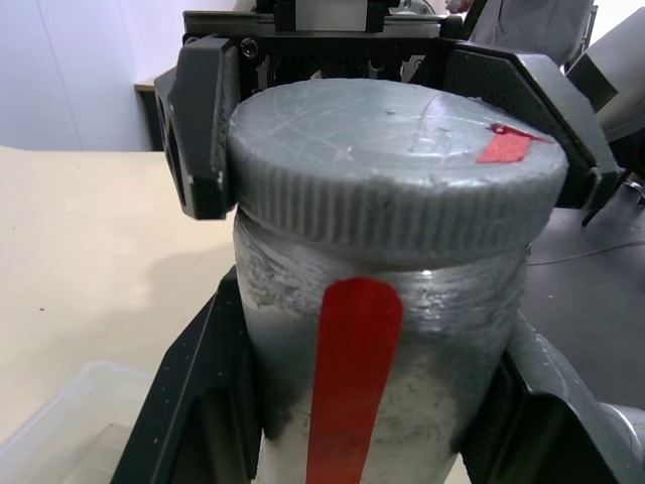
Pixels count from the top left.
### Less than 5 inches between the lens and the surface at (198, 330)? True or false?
True

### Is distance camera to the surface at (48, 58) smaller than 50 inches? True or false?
True

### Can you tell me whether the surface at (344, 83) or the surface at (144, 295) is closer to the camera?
The surface at (344, 83)

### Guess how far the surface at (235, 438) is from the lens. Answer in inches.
Approx. 2.5 inches

